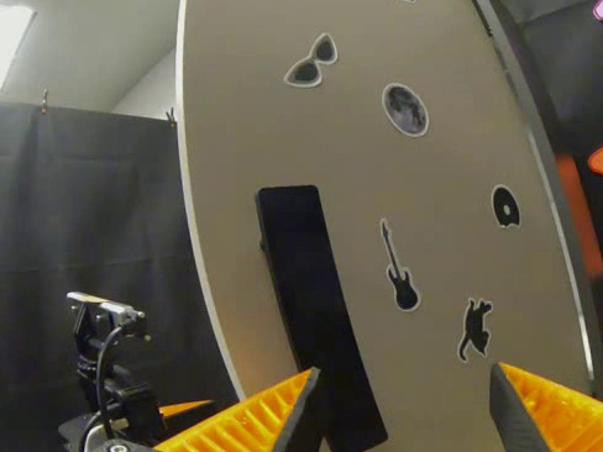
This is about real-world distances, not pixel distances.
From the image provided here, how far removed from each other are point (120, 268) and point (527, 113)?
156.5cm

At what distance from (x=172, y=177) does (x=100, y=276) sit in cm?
54.4

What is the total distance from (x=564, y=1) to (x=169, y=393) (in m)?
2.00

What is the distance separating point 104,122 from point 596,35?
1837 mm

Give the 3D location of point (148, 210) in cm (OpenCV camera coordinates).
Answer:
(-62.7, -5.7, 152.2)

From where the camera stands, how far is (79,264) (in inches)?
54.00

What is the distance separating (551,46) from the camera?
74.0 centimetres

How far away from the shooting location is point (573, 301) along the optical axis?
36.1 centimetres

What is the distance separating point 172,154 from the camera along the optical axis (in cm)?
154.3

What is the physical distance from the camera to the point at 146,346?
1.45m

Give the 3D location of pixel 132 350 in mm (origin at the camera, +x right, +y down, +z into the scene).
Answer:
(-708, 569, 1431)

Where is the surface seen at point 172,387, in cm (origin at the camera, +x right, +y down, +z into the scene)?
(-54.7, 72.2, 140.0)

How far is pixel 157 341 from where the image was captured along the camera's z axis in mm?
1438

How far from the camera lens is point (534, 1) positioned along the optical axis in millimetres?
747

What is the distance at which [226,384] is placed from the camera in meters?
1.31

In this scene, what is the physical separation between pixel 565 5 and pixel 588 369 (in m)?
0.98

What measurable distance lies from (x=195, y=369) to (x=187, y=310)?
257mm

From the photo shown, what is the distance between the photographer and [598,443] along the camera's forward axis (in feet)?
0.23
